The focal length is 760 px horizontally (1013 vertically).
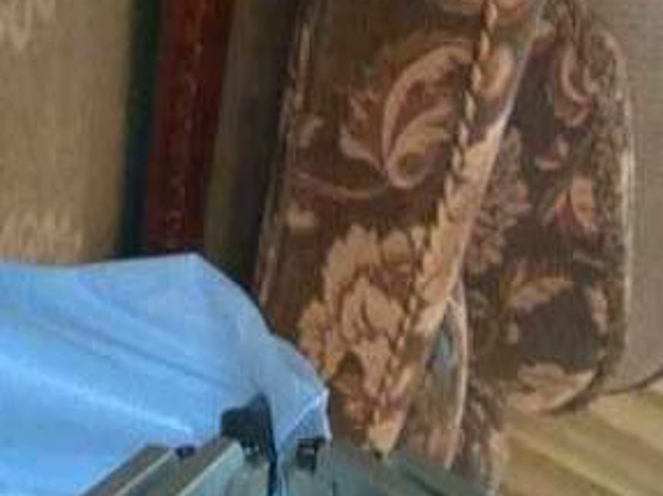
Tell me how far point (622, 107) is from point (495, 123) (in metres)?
0.800

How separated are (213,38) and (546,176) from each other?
82.4 cm

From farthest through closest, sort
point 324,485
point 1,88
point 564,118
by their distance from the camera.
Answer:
point 564,118 > point 1,88 > point 324,485

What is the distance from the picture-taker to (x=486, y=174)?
2.736 ft

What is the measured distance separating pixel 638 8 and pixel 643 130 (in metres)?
0.214

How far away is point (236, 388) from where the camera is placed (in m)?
0.216

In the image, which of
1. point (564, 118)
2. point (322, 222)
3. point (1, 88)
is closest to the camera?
point (1, 88)

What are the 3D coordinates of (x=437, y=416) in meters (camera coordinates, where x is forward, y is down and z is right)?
(1.200, 0.191, 0.156)

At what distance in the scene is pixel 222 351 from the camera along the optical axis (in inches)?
8.87

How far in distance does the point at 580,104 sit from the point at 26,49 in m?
1.011

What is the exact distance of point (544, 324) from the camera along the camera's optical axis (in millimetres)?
1674

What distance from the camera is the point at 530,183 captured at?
1475 mm

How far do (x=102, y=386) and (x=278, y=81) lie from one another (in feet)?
2.102

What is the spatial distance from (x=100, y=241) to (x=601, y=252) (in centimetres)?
102.6

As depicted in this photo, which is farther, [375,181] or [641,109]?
[641,109]

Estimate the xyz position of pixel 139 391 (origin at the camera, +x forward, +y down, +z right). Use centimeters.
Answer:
(21.5, 3.1, -5.6)

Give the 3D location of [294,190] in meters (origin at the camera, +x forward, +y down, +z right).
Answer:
(0.794, -0.047, -0.041)

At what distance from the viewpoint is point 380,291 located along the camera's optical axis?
0.845 metres

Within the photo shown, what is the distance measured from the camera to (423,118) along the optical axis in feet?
2.445

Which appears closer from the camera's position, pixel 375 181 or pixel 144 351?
pixel 144 351

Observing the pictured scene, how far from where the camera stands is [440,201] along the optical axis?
2.599ft

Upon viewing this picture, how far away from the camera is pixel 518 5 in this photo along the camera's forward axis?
27.72 inches

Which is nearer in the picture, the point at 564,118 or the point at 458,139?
the point at 458,139
